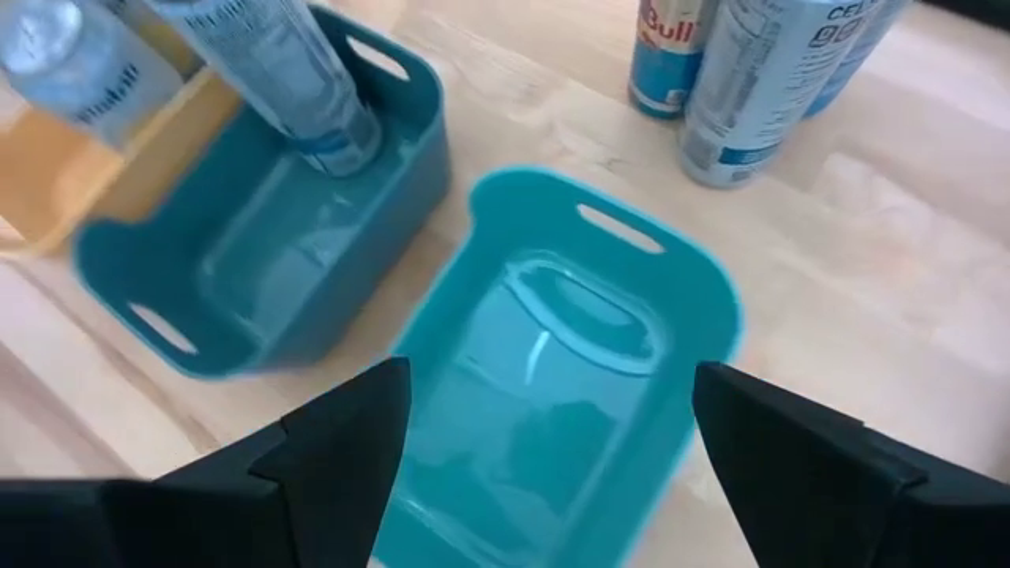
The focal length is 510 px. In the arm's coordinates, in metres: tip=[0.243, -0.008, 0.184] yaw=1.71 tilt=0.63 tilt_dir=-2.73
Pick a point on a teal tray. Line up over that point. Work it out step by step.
Teal tray: at (472, 300)
Going straight down, the gripper lands at: (590, 401)
Offset right in the image: about -0.068 m
Offset up in the image: about 0.059 m
Image right, in the arm's axes = (cos(yaw), sin(yaw)) = (cos(1.71), sin(1.71)) = (-0.139, 0.990)
Image up, in the arm's axes = (-sin(yaw), cos(yaw)) = (-0.990, -0.139)
Move = offset right * image right + offset up * image up = -0.068 * (-0.139, 0.990) + 0.059 * (-0.990, -0.139) = (-0.049, -0.076) m
Target = tip + move = (0.243, -0.008) + (-0.049, -0.076) = (0.194, -0.084) m
Length of the move = sqrt((-0.049)^2 + (-0.076)^2) = 0.090 m
Lined up before moving (within 0.02 m)? 0.090 >= 0.02, so no
